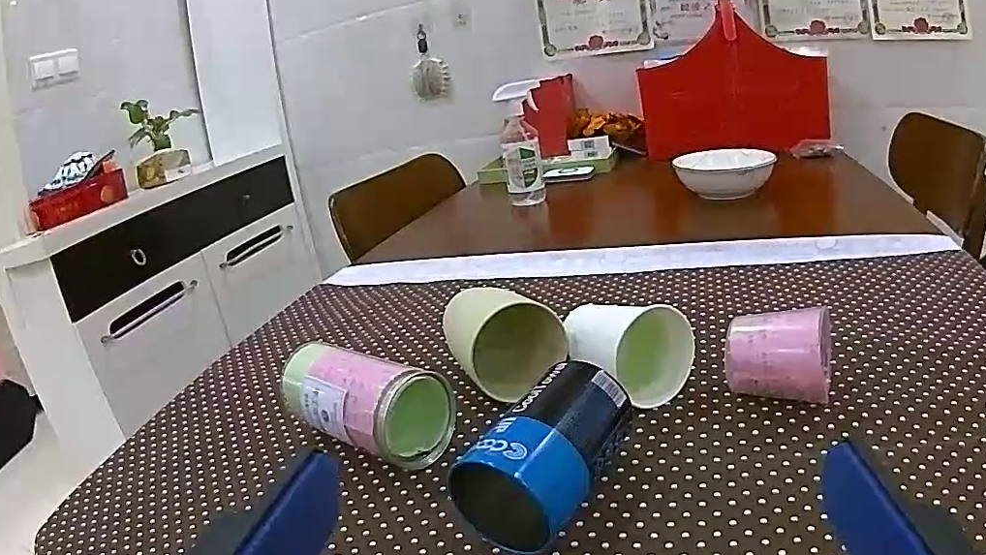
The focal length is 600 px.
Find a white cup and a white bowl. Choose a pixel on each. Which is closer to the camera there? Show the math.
White cup: pixel (646, 347), depth ≈ 43.5 cm
White bowl: pixel (722, 171), depth ≈ 87.8 cm
Compare the depths: 43.5 < 87.8
Closer: white cup
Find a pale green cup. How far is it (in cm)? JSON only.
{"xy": [507, 338], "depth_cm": 46.5}
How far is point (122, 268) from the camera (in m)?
1.054
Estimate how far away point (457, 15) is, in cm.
144.4
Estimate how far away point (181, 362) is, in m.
1.216
